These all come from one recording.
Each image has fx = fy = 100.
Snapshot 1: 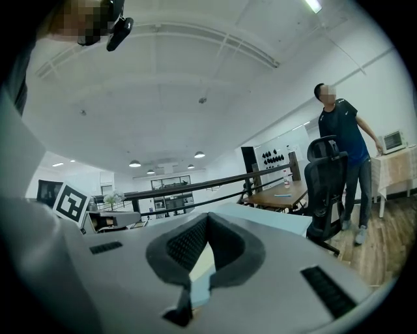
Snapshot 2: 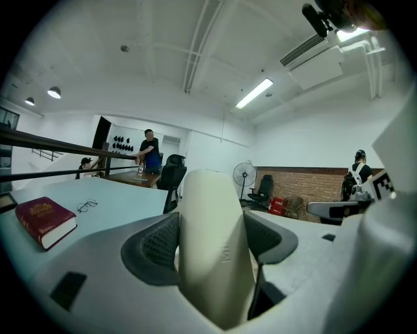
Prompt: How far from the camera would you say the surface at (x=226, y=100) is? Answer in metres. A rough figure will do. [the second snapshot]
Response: 2.9 m

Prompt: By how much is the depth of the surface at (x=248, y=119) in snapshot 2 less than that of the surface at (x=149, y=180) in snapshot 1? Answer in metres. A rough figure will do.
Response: 2.6 m

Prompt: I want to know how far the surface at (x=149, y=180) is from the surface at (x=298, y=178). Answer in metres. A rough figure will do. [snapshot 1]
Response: 7.3 m

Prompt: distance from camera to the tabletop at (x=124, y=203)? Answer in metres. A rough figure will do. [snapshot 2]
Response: 0.4 m

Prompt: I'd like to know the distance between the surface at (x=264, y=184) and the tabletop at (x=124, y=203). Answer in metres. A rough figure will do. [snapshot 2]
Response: 3.3 m

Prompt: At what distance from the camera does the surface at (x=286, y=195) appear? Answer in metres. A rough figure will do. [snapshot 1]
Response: 0.8 m

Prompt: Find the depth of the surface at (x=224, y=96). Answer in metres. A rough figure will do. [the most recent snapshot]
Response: 2.7 m

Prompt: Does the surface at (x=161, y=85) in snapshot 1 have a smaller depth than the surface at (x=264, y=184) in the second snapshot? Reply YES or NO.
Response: YES

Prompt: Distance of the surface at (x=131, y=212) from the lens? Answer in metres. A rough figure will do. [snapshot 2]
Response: 0.4 m

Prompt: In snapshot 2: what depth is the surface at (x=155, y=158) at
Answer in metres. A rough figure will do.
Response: 2.0 m

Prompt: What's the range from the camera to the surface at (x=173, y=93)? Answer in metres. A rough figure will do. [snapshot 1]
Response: 2.3 m

